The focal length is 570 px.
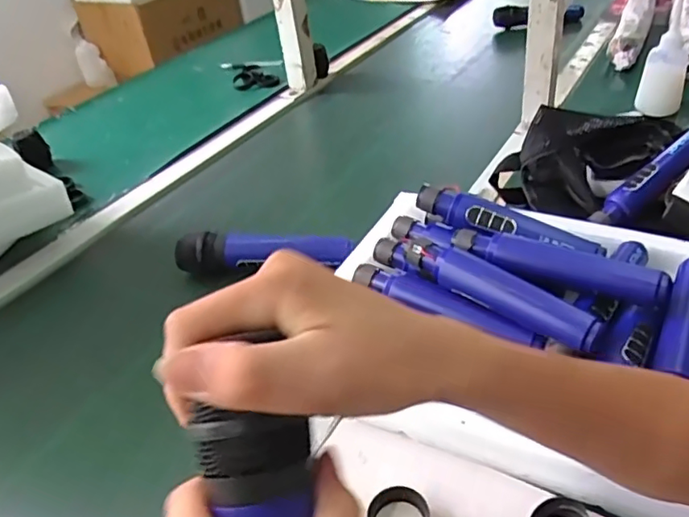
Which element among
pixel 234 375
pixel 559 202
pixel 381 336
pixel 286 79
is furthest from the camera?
pixel 286 79

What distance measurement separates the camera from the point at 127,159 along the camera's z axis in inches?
37.89

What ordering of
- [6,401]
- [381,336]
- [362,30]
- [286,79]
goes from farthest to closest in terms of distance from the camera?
[362,30] > [286,79] > [6,401] > [381,336]

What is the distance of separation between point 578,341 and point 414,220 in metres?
0.24

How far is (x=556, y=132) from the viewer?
0.68 m

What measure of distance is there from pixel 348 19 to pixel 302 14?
66.9cm

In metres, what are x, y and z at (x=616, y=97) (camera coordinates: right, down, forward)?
(0.472, -0.279, 0.962)

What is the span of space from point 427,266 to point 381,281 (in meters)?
0.05

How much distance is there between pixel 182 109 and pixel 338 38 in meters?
0.78

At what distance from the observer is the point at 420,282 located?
1.763ft

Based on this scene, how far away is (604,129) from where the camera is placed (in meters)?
0.69

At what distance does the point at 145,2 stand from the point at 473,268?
259.4 centimetres

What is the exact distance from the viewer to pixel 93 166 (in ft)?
3.15

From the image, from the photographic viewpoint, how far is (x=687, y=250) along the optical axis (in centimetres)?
53.8

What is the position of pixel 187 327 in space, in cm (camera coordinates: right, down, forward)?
(-6.1, 2.7, 22.9)

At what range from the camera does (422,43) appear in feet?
4.34

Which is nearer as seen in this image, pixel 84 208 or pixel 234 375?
pixel 234 375

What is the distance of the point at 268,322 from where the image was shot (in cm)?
23.0

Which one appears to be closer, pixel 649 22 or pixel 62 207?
pixel 62 207

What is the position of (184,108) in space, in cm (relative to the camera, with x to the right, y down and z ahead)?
(-29.7, -28.1, 109.8)

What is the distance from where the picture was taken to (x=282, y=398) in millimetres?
204

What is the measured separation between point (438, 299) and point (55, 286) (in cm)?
45.1

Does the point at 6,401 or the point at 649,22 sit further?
the point at 649,22
